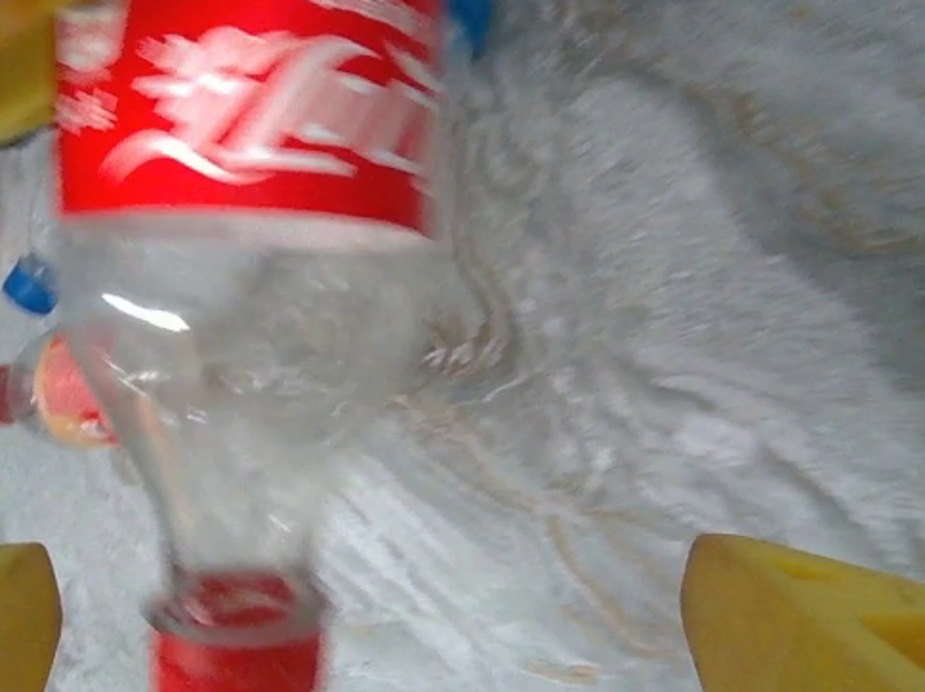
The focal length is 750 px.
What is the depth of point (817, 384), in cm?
23.3
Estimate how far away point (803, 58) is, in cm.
26.7
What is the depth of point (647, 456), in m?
0.253
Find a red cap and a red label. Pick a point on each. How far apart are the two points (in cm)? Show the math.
Red cap: at (218, 691), depth: about 11.9 cm
Red label: at (256, 71), depth: about 10.3 cm
Offset across the image: about 9.5 cm
Depth offset = 11.9 - 10.3 = 1.6 cm
Distance = sqrt(offset across the image^2 + depth offset^2) = sqrt(9.5^2 + 1.6^2) = 9.6 cm
